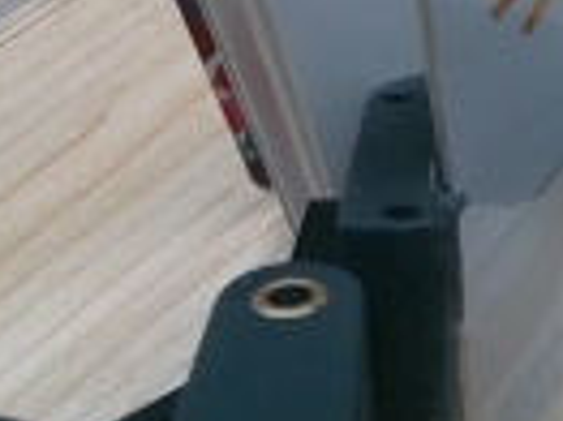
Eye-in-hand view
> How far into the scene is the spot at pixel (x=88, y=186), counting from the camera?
Estimated at 20.9 centimetres.
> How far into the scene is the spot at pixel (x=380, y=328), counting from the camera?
Estimated at 7.6 centimetres.
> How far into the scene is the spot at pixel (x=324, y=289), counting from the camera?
Estimated at 6.9 centimetres.
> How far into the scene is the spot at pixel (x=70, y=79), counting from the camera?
Estimated at 23.4 centimetres.
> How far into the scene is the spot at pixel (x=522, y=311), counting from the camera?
Estimated at 10.8 centimetres.
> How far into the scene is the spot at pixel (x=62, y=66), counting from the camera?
Estimated at 23.8 centimetres.
